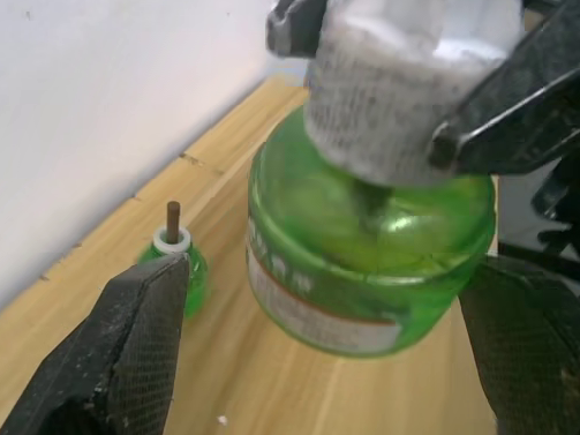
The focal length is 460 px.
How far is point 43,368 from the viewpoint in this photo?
6.2 centimetres

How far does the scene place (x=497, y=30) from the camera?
65 mm

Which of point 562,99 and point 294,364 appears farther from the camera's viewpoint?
point 294,364

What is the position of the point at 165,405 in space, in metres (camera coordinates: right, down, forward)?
(-0.021, 0.032, 0.075)

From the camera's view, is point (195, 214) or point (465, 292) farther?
point (195, 214)

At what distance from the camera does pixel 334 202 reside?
0.069 m

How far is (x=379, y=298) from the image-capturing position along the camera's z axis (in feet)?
0.257

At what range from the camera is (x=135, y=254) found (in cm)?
29.5

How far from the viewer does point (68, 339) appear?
0.066m

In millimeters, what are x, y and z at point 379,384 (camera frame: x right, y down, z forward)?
(52, 96, 258)

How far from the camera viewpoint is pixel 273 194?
0.080 metres

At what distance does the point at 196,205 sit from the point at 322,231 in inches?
11.21

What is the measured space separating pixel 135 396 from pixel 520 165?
6.6 cm

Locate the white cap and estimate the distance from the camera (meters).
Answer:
(391,105), 0.063 meters

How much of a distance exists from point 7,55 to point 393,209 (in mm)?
272

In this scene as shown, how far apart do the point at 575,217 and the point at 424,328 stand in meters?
0.914

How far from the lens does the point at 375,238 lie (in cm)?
7.0
